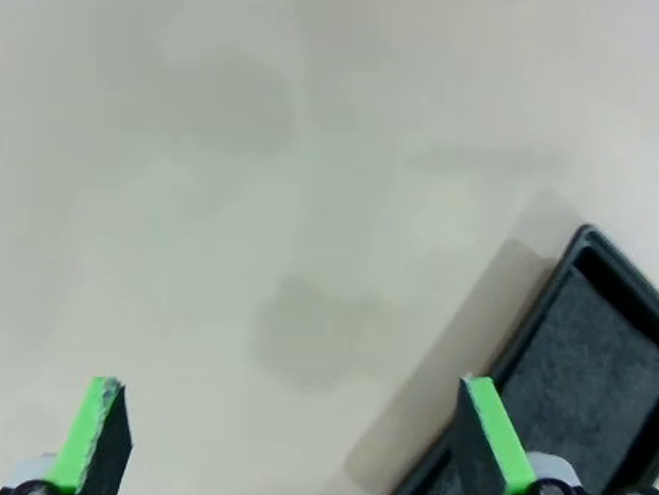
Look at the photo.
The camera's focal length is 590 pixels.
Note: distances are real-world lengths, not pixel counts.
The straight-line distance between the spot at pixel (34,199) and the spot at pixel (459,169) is 22 centimeters.
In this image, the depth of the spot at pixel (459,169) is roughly 31 centimeters.
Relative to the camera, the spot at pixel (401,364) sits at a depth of 30 centimeters.
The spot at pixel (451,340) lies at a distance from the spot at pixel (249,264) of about 11 centimeters.
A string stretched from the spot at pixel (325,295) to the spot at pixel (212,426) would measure 9 centimeters.
